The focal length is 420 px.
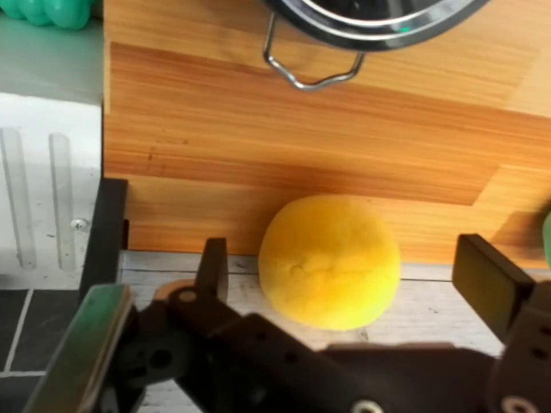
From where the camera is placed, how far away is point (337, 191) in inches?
8.19

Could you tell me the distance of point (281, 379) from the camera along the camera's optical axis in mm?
77

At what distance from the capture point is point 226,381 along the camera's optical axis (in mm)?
96

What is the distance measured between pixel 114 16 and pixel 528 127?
0.608ft

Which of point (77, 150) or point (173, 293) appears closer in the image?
point (173, 293)

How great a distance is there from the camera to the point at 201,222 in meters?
0.208

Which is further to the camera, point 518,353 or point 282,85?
point 282,85

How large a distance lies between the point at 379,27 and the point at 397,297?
148 millimetres

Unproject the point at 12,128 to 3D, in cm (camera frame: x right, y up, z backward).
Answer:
(-10.1, 3.0, -16.2)

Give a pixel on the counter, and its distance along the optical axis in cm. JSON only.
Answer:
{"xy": [280, 135], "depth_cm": 18.2}

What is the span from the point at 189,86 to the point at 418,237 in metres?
0.152

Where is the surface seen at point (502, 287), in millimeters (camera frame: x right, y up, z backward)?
(70, -25, -131)

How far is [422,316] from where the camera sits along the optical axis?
0.221 metres

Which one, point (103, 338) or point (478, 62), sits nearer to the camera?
point (103, 338)

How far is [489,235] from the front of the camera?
24.7 centimetres

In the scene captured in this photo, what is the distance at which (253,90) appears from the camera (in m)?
0.167

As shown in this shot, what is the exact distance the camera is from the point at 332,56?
16.2cm

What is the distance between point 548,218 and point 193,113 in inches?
8.05
